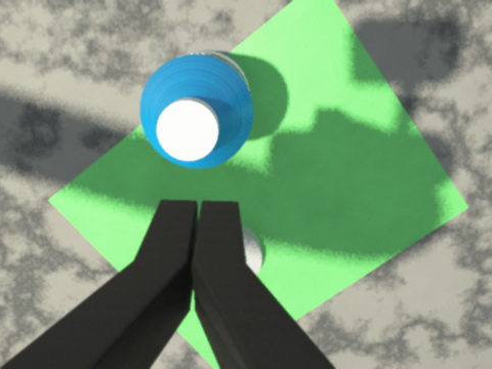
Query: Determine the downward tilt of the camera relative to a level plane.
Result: Roughly 72°
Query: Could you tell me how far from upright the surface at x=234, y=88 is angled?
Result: Roughly 32°
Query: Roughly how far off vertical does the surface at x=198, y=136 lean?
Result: Roughly 90°
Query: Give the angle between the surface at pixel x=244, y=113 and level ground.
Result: Roughly 58°
